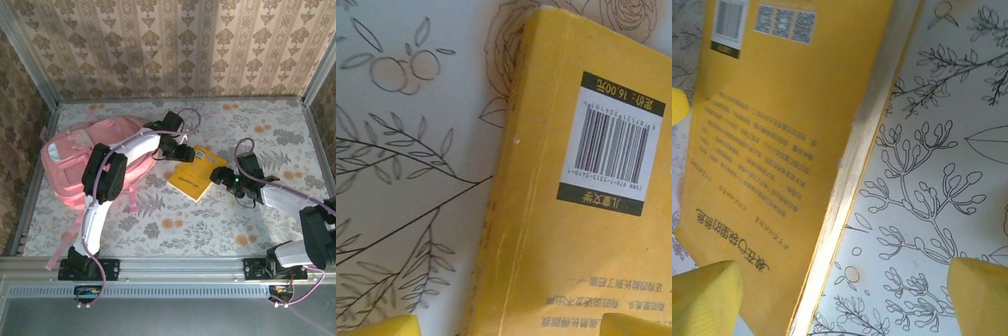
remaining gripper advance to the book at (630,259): 2.6 cm
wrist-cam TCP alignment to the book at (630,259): 4.1 cm right, then 0.6 cm up
